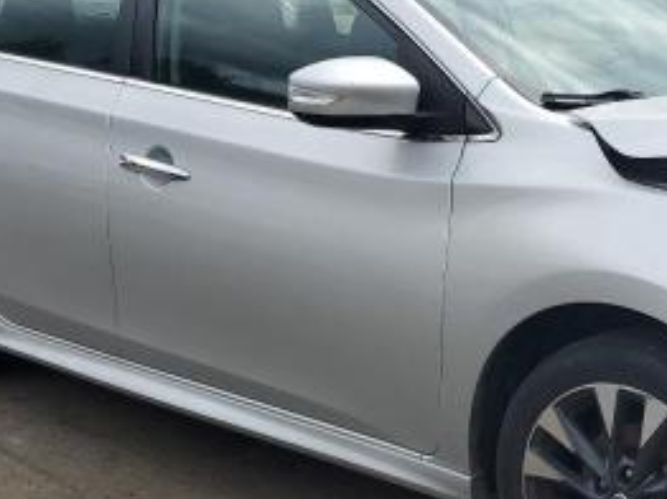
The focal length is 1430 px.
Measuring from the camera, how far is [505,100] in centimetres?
330

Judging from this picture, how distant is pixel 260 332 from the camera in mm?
3714

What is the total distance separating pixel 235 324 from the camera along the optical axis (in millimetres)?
3787

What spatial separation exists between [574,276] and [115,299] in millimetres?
1611

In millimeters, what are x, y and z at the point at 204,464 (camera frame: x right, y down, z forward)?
(-385, 651, 4395)

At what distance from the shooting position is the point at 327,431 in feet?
11.9

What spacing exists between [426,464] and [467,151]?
76 cm

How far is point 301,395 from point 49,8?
1.65 meters

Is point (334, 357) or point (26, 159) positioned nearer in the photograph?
point (334, 357)

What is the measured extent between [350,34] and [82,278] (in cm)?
117

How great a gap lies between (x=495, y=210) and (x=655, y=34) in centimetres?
101

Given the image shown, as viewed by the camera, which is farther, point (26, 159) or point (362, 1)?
point (26, 159)

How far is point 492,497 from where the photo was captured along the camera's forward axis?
3.41 metres

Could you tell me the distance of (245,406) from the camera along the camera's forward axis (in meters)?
3.86

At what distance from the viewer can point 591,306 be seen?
10.1 feet

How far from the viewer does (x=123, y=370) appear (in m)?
4.25

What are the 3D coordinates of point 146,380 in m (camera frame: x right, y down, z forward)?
(-0.53, 0.37, 4.16)

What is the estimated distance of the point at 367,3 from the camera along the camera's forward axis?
3583 mm

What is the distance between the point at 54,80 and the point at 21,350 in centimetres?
86

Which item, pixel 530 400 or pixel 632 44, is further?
pixel 632 44

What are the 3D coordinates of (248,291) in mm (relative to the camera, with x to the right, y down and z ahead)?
(-215, 108, 3714)
